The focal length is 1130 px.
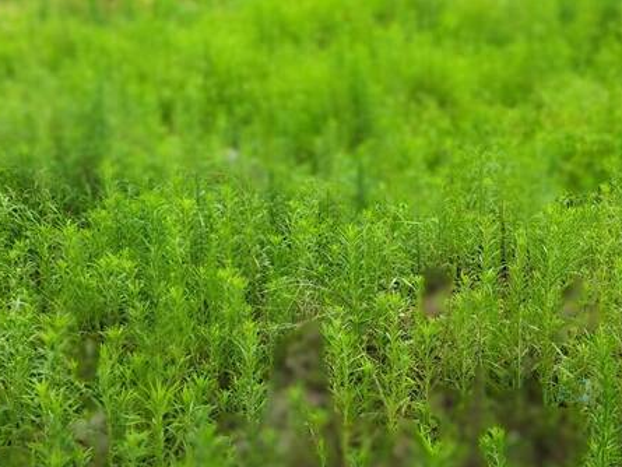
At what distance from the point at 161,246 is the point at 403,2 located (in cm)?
721

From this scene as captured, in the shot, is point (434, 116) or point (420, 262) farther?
point (434, 116)

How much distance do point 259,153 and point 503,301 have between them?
9.92 ft

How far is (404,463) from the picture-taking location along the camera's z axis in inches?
125

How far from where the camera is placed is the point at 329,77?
7864 millimetres

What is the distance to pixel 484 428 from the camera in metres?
3.33

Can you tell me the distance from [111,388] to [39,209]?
4.28ft

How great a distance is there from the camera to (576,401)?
11.1 feet

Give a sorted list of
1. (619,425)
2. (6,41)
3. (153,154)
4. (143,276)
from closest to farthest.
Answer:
(619,425) < (143,276) < (153,154) < (6,41)

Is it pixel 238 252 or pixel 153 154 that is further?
pixel 153 154

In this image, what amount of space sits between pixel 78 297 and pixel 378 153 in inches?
125

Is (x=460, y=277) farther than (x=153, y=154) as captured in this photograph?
No

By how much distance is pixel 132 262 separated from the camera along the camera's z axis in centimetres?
366

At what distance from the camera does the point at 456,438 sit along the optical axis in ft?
10.8

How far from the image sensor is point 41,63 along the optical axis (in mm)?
9322

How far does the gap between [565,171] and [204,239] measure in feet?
8.73

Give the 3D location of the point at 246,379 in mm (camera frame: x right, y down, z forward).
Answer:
(-179, 407, 3140)

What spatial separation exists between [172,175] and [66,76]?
4426 mm

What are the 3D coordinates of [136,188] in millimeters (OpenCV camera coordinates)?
(-687, -179, 4433)

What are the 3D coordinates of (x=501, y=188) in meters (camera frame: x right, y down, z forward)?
(0.71, -0.17, 4.21)

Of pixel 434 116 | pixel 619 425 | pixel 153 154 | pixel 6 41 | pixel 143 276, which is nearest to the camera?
pixel 619 425

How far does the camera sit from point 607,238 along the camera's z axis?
3757 mm

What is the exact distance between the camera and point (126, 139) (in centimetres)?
672
